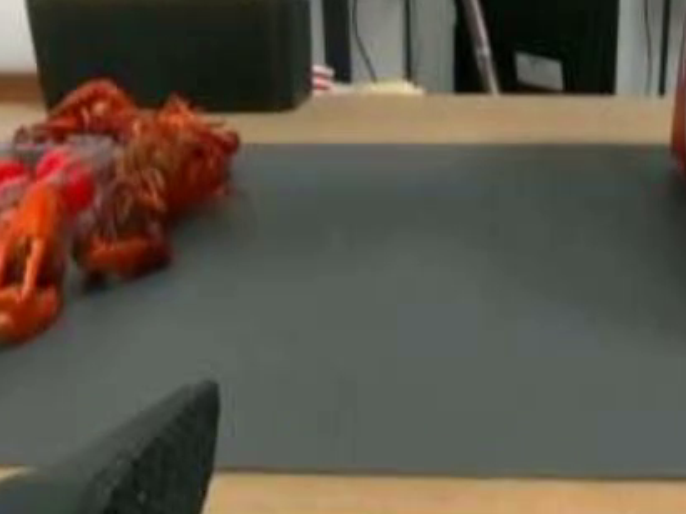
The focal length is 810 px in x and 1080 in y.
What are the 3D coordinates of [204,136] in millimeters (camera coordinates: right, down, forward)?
(-83, -55, 537)

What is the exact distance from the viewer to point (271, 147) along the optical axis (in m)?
0.64

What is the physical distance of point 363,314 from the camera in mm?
337

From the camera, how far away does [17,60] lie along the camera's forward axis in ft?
2.90

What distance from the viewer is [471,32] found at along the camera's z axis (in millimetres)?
2661

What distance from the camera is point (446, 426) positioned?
25.4cm

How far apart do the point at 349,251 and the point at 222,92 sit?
1.264ft

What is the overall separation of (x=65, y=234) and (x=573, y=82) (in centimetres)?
244.5

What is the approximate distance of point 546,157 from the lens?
0.56 m

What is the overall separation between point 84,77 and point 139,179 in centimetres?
38.7

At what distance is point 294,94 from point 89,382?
1.659 feet

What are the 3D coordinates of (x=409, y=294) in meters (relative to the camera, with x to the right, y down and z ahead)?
(0.030, 0.013, 0.356)

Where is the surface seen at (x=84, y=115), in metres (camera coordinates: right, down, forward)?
(-0.172, -0.069, 0.601)

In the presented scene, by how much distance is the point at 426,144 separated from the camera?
61.3 cm

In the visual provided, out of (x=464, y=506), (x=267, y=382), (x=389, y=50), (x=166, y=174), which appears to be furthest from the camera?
(x=389, y=50)

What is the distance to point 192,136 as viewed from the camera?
53.5cm

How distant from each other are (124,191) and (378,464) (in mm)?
232

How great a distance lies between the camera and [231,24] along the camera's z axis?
75.1 cm

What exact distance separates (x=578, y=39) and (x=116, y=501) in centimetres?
266.2

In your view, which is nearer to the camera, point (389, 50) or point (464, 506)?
point (464, 506)

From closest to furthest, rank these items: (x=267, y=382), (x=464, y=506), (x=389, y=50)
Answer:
(x=464, y=506), (x=267, y=382), (x=389, y=50)

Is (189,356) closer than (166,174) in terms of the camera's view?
Yes
